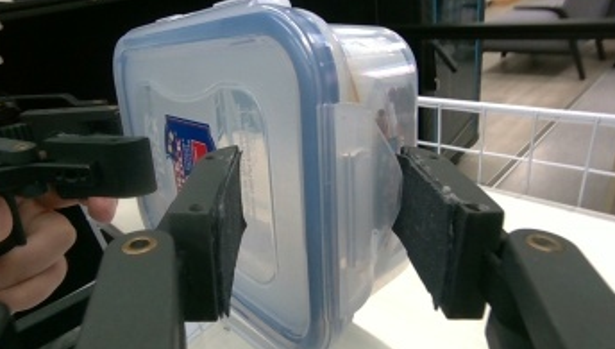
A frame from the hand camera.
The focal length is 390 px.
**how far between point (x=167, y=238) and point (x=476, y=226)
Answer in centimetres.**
approx. 5.7 cm

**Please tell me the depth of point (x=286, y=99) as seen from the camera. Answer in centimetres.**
approx. 8.8 cm

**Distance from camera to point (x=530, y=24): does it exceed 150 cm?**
no

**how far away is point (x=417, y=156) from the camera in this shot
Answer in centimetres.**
approx. 9.8 cm

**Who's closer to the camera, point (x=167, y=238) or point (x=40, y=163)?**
point (x=167, y=238)

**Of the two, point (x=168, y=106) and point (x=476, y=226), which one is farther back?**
point (x=168, y=106)

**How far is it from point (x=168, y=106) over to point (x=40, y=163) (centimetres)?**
approx. 5.2 cm

